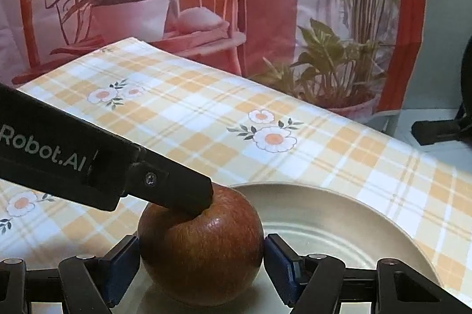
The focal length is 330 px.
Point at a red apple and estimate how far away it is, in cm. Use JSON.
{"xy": [203, 260], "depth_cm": 12.2}
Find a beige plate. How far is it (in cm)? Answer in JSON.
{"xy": [317, 220], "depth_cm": 20.4}
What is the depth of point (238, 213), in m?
0.13
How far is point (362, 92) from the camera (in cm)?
76.3
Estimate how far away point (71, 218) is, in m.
0.24
